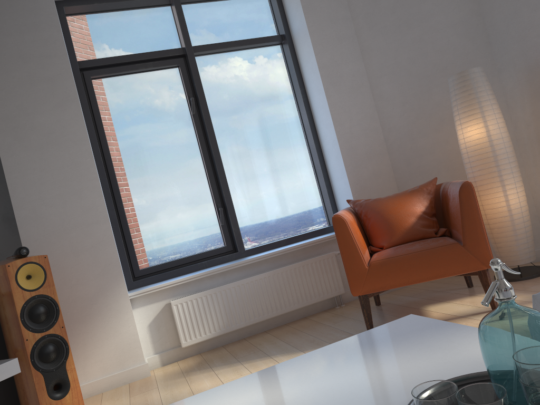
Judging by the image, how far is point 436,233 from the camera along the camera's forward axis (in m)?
3.19

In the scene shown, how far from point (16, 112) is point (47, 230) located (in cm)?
85

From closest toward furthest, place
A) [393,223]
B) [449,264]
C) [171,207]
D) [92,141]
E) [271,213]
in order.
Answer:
[449,264]
[393,223]
[92,141]
[171,207]
[271,213]

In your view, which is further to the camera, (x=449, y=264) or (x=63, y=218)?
(x=63, y=218)

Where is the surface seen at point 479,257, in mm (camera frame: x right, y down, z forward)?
(1242, 326, 2770)

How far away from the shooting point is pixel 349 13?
13.7 feet

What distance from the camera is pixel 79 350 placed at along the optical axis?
324 cm

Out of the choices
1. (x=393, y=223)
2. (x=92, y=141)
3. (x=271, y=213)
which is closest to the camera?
(x=393, y=223)

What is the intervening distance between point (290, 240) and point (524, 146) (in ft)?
6.62

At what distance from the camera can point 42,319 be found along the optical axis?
2.73 m

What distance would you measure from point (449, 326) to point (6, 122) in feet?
10.3

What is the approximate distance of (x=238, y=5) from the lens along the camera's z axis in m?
4.37

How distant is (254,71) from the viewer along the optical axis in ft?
14.3

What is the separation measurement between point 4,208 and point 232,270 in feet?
5.55

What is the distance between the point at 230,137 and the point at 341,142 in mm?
989

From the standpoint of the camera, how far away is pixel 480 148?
10.9ft

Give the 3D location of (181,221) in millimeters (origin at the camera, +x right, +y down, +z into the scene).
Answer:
(-760, 165, 3999)

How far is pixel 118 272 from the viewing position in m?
3.37

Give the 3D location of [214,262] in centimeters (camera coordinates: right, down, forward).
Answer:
(-47, 50, 392)

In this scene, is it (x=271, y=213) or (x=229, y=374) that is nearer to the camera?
(x=229, y=374)

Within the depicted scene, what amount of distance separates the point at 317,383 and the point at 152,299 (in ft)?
8.49

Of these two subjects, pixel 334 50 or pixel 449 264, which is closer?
pixel 449 264

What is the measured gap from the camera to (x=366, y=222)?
335 cm
